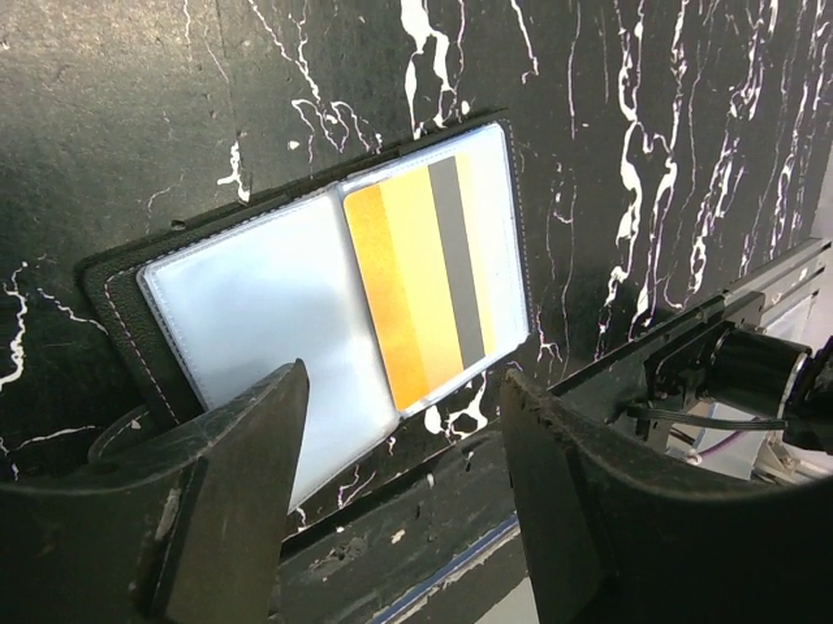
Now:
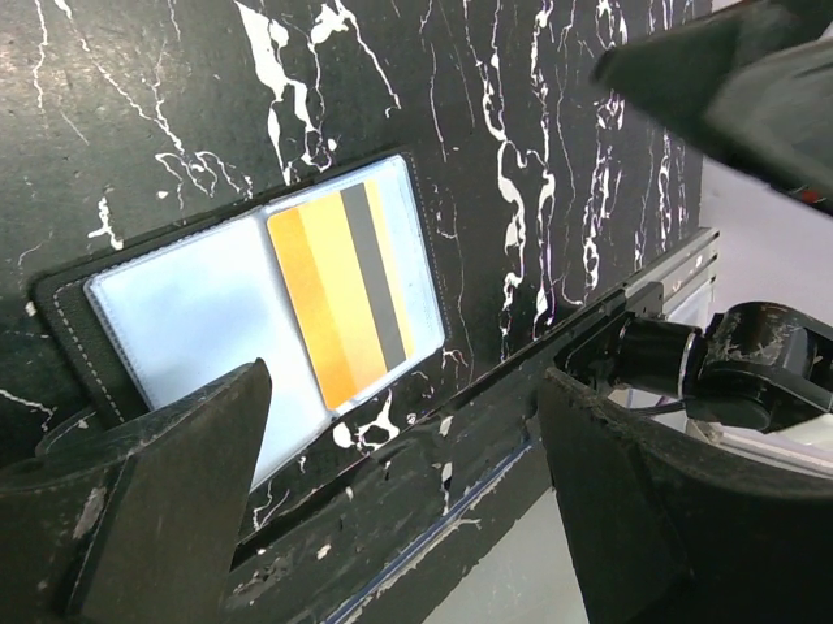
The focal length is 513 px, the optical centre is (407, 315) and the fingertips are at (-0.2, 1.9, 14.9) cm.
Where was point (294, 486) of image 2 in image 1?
[381, 468]
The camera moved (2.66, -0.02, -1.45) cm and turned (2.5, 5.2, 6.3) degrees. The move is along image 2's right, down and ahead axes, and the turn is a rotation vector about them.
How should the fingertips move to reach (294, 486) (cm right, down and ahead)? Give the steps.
Same point in image 1: (381, 468)
Lens distortion: small
With the camera's turn undone = (381, 468) rotated by (-2.5, -5.2, -6.3) degrees = (352, 498)
Parallax in x = 352 - 294 = 58 px
Pixels from centre = 352 - 407 = -55 px
Depth = (focal length · move right - pixels from centre · move ahead) / parallax = (513 · 2.66 - (-55) · (-1.45)) / 58 = (1364.58 - 79.75) / 58 = 1284.83 / 58 = 22.2 cm
Right of the camera = (x - centre x) · depth / focal length = (294 - 407) · 22.2 / 513 = -4.9 cm
Down from the camera = (y - centre y) · depth / focal length = (486 - 315) · 22.2 / 513 = 7.4 cm
Offset = (right, down, depth) - fingertips = (-4.9, 7.4, 22.2) - (-0.2, 1.9, 14.9) = (-4.7, 5.5, 7.3) cm
Between the fingers? no
